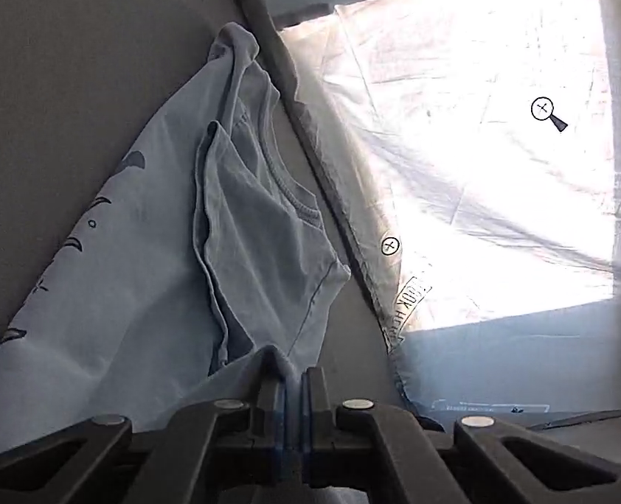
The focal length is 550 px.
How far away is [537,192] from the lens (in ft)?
2.072

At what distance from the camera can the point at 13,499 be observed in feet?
0.209

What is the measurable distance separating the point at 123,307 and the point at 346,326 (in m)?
0.430

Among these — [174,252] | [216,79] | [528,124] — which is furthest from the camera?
[528,124]

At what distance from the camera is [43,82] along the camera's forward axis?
25.3 cm

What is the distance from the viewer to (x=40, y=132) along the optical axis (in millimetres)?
248

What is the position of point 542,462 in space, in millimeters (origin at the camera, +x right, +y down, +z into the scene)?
(40, 36, 83)

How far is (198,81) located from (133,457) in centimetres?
33.6

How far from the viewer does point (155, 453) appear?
0.271 feet

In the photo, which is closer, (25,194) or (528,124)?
(25,194)

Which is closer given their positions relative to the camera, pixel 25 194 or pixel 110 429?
pixel 110 429

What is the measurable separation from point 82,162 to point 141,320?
0.303 feet

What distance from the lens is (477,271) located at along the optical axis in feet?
2.524

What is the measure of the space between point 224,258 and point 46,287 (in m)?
0.158

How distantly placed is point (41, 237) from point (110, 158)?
77mm

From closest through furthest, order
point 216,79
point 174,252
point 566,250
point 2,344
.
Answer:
point 2,344
point 174,252
point 216,79
point 566,250

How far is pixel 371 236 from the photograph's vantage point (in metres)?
0.749

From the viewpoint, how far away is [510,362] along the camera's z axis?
86.0 centimetres

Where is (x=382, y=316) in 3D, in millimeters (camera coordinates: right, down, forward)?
(109, 97, 821)

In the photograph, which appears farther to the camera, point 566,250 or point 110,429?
point 566,250

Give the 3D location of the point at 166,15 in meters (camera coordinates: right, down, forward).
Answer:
(-0.109, -0.180, 0.380)

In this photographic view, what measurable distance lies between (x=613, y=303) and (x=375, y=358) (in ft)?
1.230

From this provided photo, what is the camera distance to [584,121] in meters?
0.551
